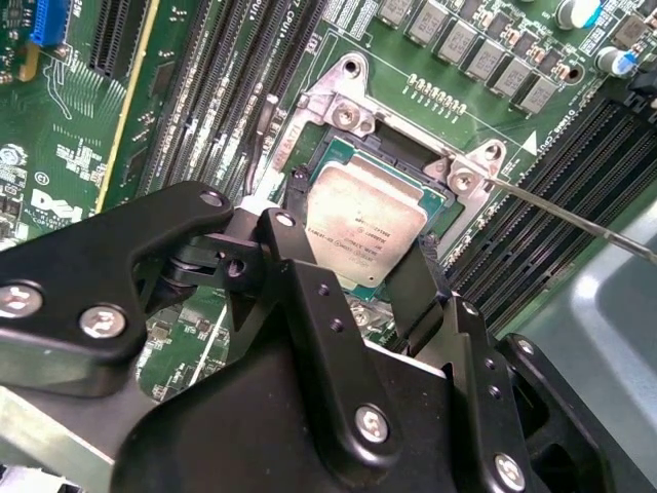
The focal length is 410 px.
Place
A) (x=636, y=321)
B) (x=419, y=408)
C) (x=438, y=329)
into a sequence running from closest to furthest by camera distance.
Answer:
1. (x=419, y=408)
2. (x=438, y=329)
3. (x=636, y=321)

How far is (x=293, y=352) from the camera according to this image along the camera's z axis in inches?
3.08

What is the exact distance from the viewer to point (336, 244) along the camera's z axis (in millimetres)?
150

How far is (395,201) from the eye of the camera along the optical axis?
0.141m

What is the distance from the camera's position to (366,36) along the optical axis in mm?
122

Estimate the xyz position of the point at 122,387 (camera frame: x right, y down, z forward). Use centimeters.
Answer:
(-3.3, 2.3, 6.5)

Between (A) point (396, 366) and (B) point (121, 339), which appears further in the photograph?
(A) point (396, 366)

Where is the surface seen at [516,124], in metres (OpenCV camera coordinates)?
(0.063, -0.039, 0.134)

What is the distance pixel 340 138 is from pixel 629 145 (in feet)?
0.320

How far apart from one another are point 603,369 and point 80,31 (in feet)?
0.672

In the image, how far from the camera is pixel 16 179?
0.492ft

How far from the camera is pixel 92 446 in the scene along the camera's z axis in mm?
56

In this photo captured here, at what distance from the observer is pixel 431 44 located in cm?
12.1

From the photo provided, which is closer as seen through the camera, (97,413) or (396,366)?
(97,413)

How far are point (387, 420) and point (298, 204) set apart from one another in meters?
0.078

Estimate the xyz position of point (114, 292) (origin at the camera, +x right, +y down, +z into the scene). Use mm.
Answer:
(-36, 8, 68)

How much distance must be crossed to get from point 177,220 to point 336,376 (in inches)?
2.04

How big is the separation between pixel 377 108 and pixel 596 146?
7.6cm

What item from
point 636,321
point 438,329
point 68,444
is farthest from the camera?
point 636,321

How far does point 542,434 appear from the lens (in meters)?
0.094

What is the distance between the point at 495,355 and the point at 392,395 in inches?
1.44

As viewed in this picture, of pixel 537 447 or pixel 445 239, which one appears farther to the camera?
pixel 445 239

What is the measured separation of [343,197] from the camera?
0.461 feet
